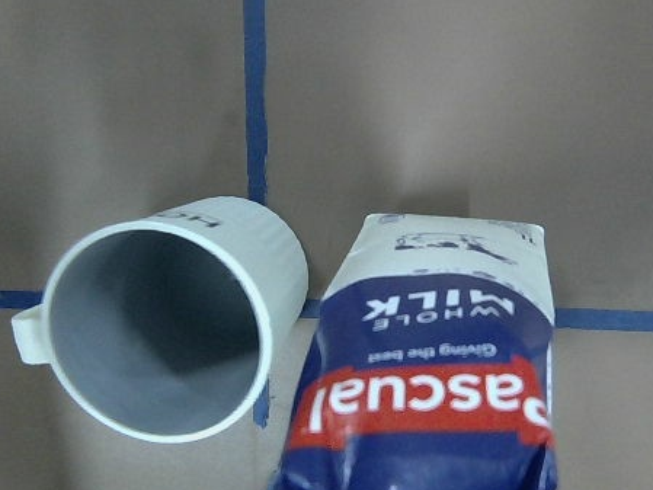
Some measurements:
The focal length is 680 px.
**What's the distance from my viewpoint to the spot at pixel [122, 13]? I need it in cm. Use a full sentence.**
Seen from the camera, the spot at pixel [122, 13] lies at a depth of 32 cm.

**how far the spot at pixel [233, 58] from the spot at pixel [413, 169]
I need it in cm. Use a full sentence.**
The Euclidean distance from the spot at pixel [233, 58] to the spot at pixel [413, 169] measures 10 cm.

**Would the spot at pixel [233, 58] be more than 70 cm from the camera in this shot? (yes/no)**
No

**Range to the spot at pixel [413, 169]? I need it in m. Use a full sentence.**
The distance between the lens and the spot at pixel [413, 169] is 0.31 m.

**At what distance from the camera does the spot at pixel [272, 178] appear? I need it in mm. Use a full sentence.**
Measured from the camera, the spot at pixel [272, 178] is 320 mm away.

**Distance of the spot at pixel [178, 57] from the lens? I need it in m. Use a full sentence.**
The spot at pixel [178, 57] has a depth from the camera of 0.32 m.

